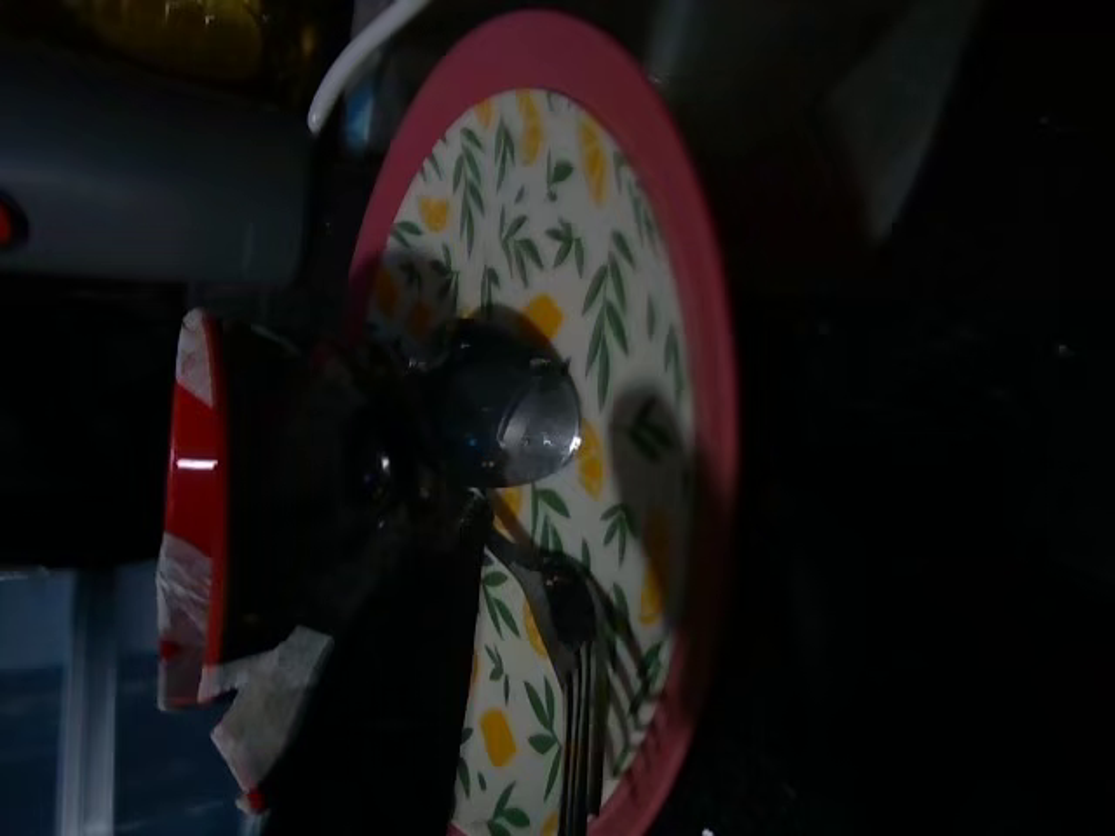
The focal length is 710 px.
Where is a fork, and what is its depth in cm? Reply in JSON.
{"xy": [560, 591], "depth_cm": 13.8}
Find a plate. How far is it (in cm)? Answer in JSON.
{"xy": [535, 201], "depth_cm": 17.1}
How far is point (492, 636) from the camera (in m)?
0.19
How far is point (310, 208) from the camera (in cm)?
41.5
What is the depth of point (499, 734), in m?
0.18
